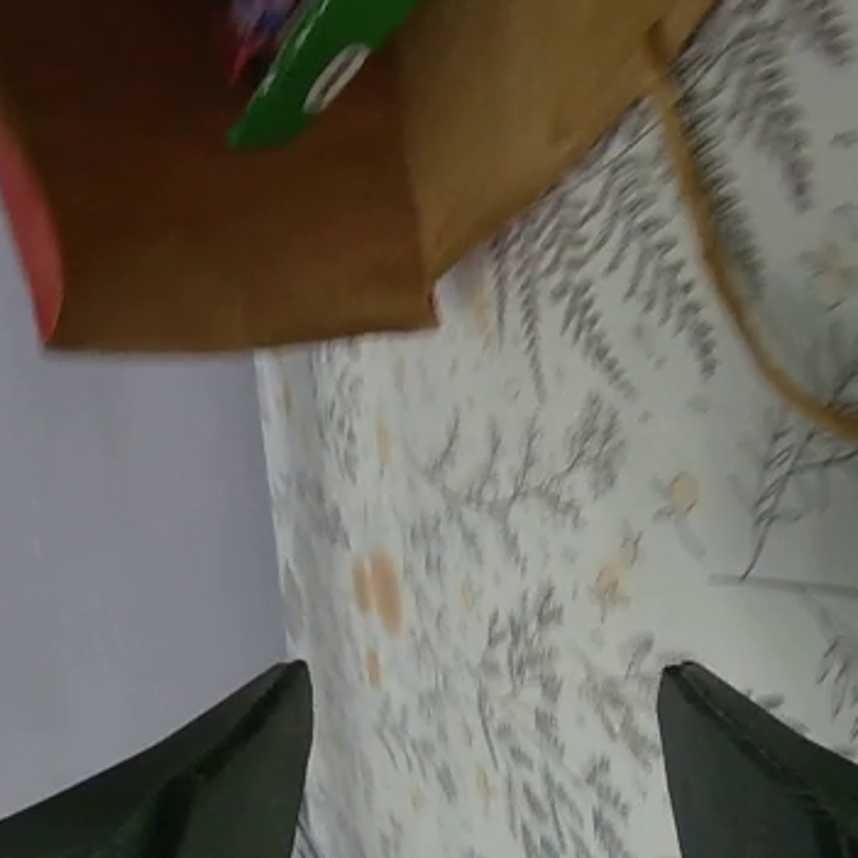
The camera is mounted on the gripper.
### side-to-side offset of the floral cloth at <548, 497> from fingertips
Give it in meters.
Looks like 0.016 m to the right.

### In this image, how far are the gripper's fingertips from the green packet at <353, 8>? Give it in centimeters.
17.4 cm, roughly.

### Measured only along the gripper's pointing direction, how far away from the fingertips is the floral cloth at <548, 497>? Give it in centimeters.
Around 9.7 cm to go.

